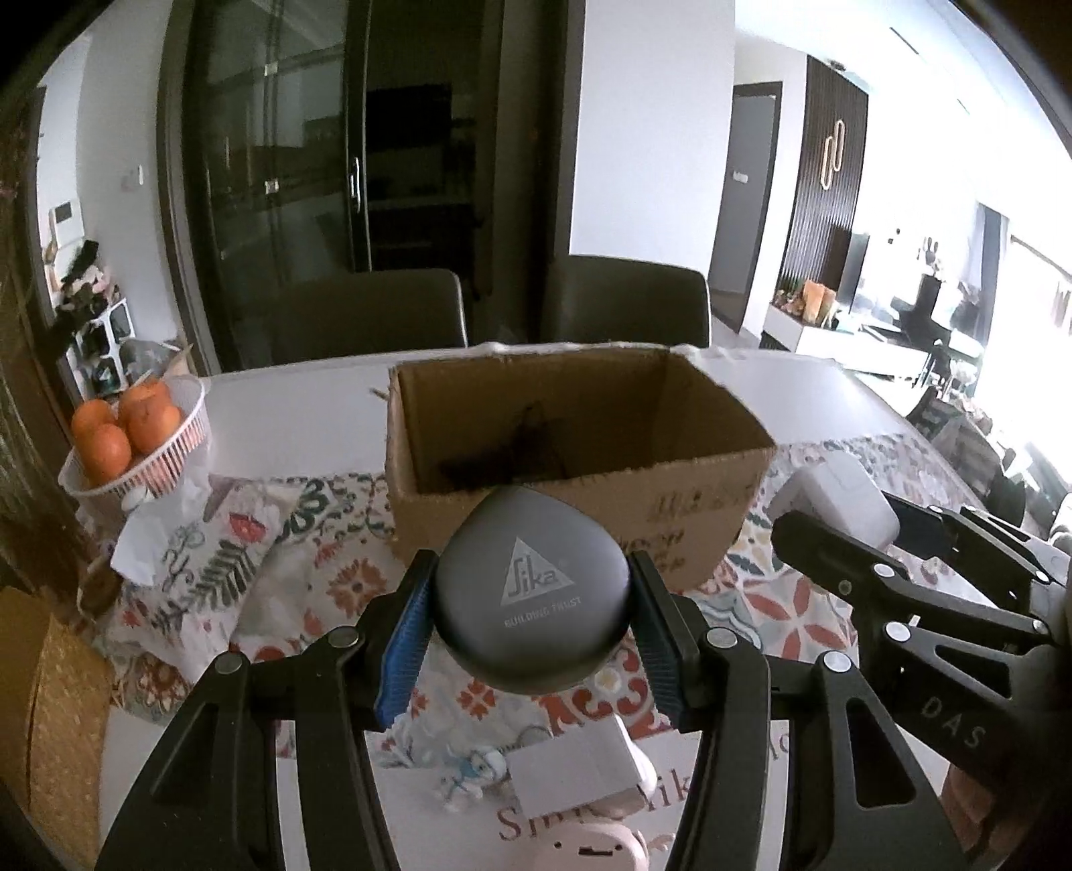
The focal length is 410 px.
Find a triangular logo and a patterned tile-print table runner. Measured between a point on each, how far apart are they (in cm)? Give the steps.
Triangular logo: pixel (530, 575), depth ≈ 9.8 cm
Patterned tile-print table runner: pixel (333, 561), depth ≈ 32.6 cm
Difference in the image plane ≈ 18.6 cm
Depth difference = 32.6 − 9.8 = 22.8 cm
Total distance = √(difference in the image plane² + depth difference²) = √(18.6² + 22.8²) = 29.4 cm
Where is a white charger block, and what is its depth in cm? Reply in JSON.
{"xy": [835, 491], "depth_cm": 11.5}
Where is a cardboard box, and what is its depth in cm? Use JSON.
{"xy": [630, 437], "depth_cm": 36.9}
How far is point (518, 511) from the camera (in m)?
0.109
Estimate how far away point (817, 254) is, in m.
2.143
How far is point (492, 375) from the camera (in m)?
0.303
